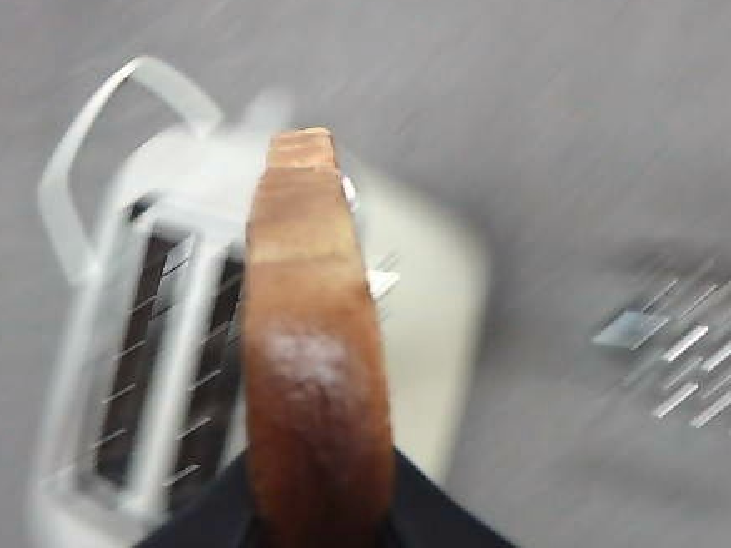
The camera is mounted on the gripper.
Operator: Please tell me the depth of the toaster at (192, 365) as seen from the camera. Use centimetres.
Robot: about 35.3 cm
Operator: Report the depth value at the rack at (725, 348). Use centimetres.
Robot: about 41.3 cm
Operator: Quick one: the spot at (134, 333) nearer the lens than the spot at (492, 318)?
Robot: yes
